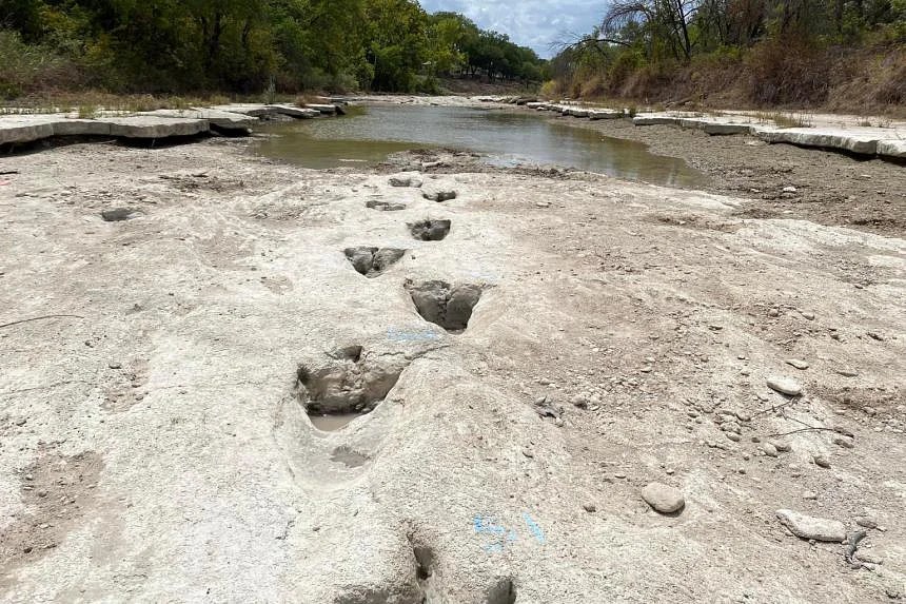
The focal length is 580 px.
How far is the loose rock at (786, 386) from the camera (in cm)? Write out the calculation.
Opposite edges: (766, 383), (802, 392)
Actual size ≈ 17.6 cm
Size in the image = √((802 − 766)² + (392 − 383)²) = 37 px
Distance from the camera = focal length × actual size / size in the image = 580 × 17.6 / 37 = 275.9 cm
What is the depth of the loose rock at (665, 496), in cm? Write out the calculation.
Opposite edges: (640, 492), (685, 505)
Actual size ≈ 16.1 cm
Size in the image = √((685 − 640)² + (505 − 492)²) = 47 px
Distance from the camera = focal length × actual size / size in the image = 580 × 16.1 / 47 = 198.7 cm
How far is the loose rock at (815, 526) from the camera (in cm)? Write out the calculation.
Opposite edges: (776, 515), (847, 532)
Actual size ≈ 23.9 cm
Size in the image = √((847 − 776)² + (532 − 515)²) = 73 px
Distance from the camera = focal length × actual size / size in the image = 580 × 23.9 / 73 = 189.9 cm
